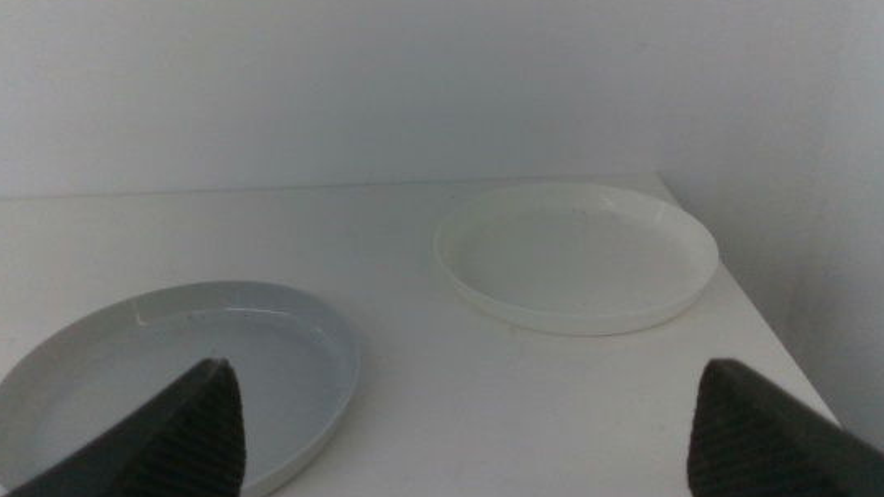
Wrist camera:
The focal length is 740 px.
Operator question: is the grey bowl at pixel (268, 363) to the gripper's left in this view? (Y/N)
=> Y
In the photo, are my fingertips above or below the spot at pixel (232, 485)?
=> Above
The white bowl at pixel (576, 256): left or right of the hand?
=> Right
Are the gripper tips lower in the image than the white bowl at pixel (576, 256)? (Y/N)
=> Y
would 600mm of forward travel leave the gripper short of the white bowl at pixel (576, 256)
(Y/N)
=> N
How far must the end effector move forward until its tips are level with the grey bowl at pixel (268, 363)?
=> About 27cm
